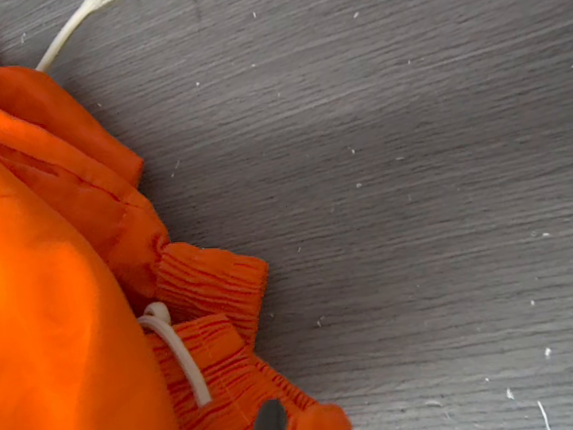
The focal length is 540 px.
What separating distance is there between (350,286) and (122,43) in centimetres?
17.6

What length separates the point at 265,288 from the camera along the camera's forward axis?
25.0 cm

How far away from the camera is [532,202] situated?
0.652 feet

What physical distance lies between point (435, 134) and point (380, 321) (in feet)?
0.254

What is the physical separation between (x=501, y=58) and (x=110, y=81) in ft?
0.680

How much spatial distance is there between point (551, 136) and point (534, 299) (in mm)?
59

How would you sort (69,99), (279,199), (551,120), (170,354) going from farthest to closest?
1. (69,99)
2. (279,199)
3. (170,354)
4. (551,120)

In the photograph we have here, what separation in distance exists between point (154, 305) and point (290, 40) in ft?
0.416

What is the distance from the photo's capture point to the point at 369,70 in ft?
0.751

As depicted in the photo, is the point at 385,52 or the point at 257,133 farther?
the point at 257,133

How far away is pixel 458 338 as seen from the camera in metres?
0.214

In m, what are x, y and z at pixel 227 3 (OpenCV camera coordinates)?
(-0.029, -0.100, 0.263)

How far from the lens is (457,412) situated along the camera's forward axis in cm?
21.5

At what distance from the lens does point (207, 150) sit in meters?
0.270

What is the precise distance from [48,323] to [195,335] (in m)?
0.054

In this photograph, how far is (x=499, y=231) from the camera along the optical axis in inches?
8.07

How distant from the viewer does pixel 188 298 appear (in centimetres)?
24.7

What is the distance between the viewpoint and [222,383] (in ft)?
0.720

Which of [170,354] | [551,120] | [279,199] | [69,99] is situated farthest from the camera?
[69,99]

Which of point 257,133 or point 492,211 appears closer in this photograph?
point 492,211

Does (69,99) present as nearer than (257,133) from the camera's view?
No

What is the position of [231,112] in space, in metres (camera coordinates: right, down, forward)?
(-0.026, -0.048, 0.263)

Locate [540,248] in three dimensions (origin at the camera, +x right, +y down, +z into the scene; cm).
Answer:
(9.8, 1.2, 19.8)
